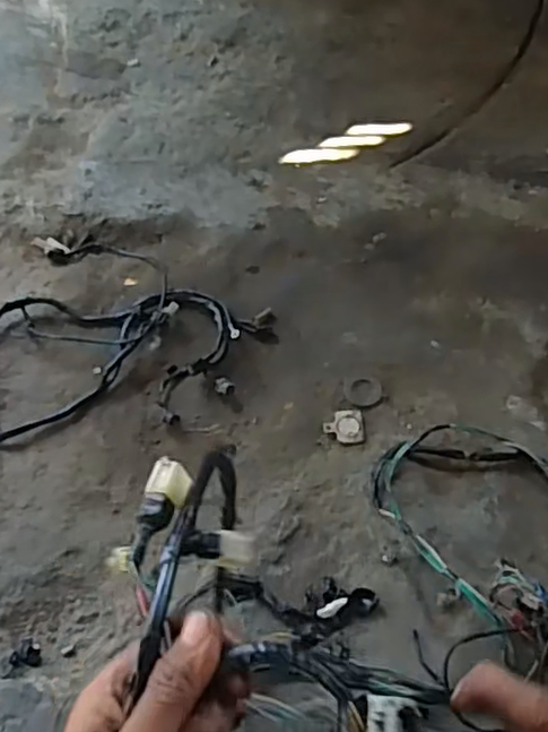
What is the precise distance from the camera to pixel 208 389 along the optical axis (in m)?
1.030

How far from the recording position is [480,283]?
1134mm

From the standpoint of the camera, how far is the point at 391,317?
1093 millimetres

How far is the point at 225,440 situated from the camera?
0.988 meters

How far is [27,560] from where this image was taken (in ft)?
2.962

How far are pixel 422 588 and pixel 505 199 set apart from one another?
711 mm

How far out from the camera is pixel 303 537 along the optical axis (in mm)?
894

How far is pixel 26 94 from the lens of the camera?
4.806 ft

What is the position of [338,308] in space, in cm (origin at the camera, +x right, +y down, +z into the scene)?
(10.0, -8.8, 110.6)

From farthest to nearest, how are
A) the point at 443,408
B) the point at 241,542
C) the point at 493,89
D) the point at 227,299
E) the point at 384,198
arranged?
1. the point at 493,89
2. the point at 384,198
3. the point at 227,299
4. the point at 443,408
5. the point at 241,542

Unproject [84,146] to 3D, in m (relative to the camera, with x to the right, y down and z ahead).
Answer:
(-0.347, -0.402, 1.347)

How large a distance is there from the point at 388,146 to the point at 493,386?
52.7 centimetres

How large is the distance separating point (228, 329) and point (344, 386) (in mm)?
192

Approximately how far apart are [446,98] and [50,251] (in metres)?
0.793

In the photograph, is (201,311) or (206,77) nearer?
(201,311)

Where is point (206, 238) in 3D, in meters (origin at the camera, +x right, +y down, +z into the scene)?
(-0.111, -0.210, 1.193)

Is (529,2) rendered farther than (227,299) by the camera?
Yes

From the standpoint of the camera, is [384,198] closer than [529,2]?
Yes

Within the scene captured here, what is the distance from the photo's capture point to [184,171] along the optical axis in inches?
50.34

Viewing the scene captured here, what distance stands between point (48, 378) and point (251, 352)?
295mm

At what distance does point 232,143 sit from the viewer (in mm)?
1323

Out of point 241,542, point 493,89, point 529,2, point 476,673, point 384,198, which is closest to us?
point 476,673

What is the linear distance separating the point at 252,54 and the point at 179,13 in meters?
0.206
